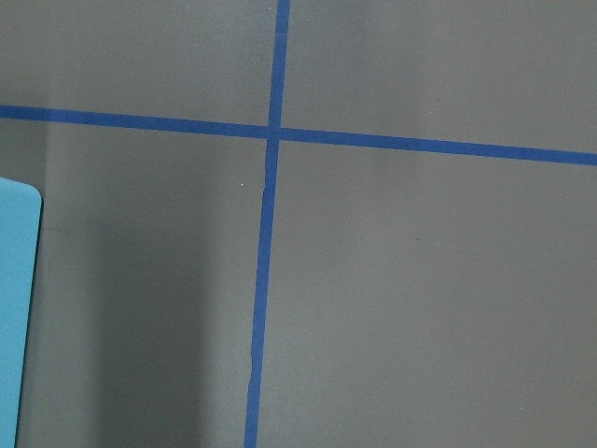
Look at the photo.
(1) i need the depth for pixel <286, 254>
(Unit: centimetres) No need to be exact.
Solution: About 35cm.
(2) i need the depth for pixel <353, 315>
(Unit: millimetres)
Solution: Estimated at 358mm.
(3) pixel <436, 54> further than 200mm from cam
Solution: yes
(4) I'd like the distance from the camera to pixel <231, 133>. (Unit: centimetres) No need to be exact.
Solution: 35cm, roughly.
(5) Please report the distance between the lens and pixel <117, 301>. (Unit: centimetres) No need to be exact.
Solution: Depth: 35cm.
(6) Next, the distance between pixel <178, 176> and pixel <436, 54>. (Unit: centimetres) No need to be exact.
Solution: My estimate is 24cm.
